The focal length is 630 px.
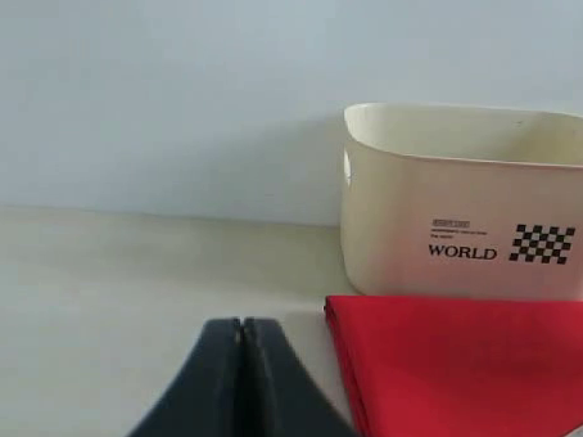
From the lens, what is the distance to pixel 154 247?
0.644 m

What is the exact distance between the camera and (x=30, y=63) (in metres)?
0.639

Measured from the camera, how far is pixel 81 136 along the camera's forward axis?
26.56 inches

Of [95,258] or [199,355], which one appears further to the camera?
[95,258]

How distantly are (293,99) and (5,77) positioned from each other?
0.305 meters

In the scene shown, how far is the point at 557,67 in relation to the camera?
0.653m

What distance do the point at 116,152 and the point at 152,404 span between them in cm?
34.2

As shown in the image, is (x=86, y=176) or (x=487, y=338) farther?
(x=86, y=176)

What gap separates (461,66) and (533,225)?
0.199 metres

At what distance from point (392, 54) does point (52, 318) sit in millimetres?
408

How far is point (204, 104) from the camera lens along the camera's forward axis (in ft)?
2.172

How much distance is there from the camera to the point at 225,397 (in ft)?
0.286

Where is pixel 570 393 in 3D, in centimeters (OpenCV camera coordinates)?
(19.1, 12.0, 46.2)

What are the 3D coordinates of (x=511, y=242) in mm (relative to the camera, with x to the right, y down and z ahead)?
(181, 19, 544)

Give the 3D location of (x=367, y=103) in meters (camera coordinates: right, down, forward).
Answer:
(0.079, -0.119, 0.661)

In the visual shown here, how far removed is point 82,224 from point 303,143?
0.845 feet

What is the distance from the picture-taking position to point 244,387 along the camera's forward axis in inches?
3.86

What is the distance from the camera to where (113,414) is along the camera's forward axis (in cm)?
41.8

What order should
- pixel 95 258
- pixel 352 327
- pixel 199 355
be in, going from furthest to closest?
pixel 95 258 > pixel 352 327 > pixel 199 355

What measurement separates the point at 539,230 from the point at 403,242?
108mm

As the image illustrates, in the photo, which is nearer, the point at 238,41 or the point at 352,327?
the point at 352,327

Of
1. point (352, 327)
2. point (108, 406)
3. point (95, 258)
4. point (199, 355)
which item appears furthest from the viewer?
point (95, 258)

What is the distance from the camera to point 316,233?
70.8 centimetres
